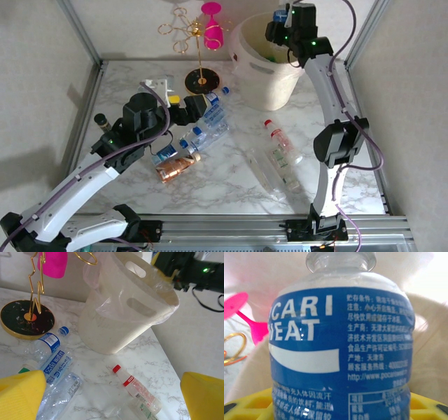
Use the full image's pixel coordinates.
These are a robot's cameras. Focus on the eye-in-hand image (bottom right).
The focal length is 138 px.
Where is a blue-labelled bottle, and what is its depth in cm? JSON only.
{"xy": [339, 346], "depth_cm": 5.0}
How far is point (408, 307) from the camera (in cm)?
6.6
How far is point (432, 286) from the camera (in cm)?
24.6
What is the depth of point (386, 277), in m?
0.237
